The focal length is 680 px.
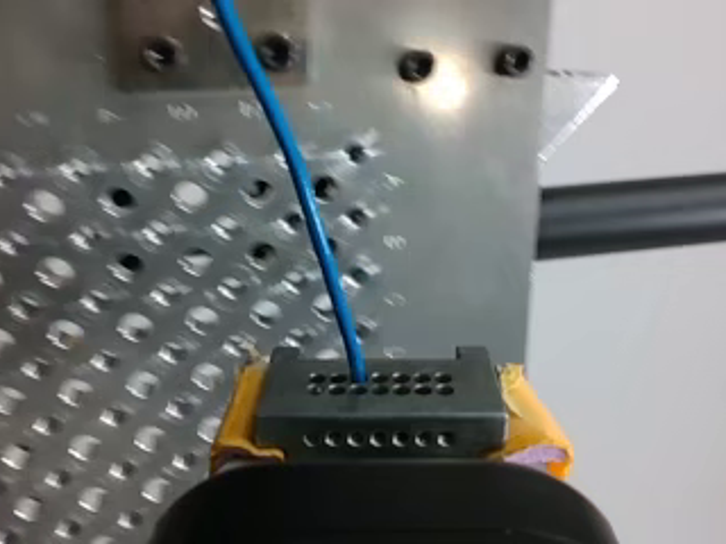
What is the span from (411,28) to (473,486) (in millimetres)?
159

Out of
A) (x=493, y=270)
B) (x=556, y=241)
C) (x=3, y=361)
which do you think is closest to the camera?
(x=3, y=361)

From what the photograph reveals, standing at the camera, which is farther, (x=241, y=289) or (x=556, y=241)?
(x=556, y=241)

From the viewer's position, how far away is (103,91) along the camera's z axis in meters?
0.192

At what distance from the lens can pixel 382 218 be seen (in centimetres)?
21.9

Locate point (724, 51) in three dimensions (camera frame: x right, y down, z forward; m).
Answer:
(0.140, -0.085, 0.267)

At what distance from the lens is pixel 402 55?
0.672 ft

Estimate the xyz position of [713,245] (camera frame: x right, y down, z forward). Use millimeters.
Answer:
(145, -11, 283)

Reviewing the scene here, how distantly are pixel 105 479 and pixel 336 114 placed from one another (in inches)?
5.55

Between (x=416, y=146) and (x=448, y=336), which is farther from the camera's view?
(x=448, y=336)

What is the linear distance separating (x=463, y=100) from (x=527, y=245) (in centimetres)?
5.4

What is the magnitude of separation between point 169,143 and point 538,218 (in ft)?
0.457

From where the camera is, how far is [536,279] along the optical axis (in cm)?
27.1

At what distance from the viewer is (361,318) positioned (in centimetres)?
22.7

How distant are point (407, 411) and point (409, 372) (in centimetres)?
1.1

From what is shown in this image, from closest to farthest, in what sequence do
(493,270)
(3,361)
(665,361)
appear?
(3,361) → (493,270) → (665,361)

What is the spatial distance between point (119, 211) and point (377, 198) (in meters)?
0.078

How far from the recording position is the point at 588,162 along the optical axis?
10.49 inches

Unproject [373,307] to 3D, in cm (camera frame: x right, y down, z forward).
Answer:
(0.3, 1.2, 22.7)

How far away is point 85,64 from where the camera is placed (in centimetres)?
18.9

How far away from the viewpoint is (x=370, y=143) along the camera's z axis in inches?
8.30

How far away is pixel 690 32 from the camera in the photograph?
0.857 ft

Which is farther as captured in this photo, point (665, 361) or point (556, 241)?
point (665, 361)
